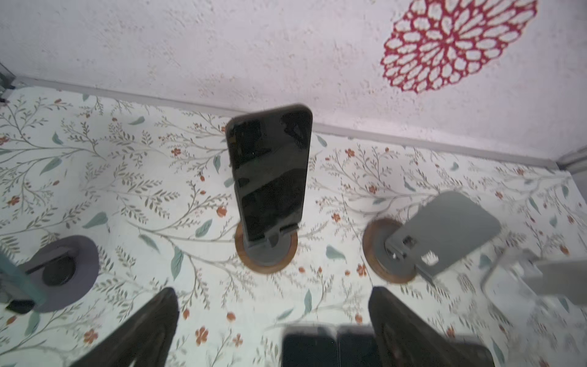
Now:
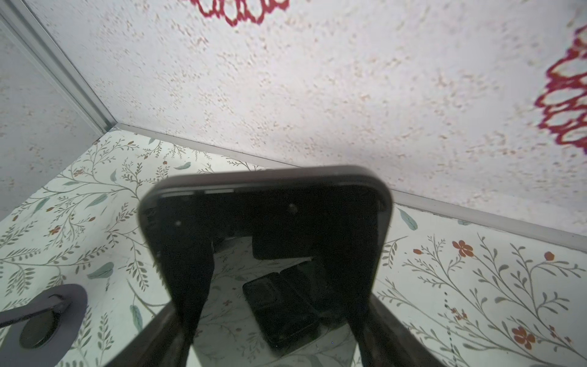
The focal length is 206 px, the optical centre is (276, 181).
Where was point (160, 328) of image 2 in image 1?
on the gripper
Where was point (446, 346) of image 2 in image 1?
[341, 202]
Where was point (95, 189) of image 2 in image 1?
[41, 155]
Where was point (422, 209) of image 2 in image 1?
[329, 133]
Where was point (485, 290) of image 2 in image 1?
[359, 172]
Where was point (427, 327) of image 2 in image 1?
[332, 196]
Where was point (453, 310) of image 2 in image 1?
[344, 185]
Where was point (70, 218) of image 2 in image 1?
[26, 186]
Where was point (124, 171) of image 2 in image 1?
[68, 132]
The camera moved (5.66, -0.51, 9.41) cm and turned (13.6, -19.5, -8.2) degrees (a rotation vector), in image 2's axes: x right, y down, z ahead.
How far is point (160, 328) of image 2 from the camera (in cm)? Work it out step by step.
In image 1: it moves with the camera, so can't triangulate
Depth ≈ 6.8 cm
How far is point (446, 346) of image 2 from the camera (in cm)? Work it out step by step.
In image 1: (341, 202)
Lens distortion: small, but non-square pixels can throw off triangulation
Depth ≈ 18.1 cm
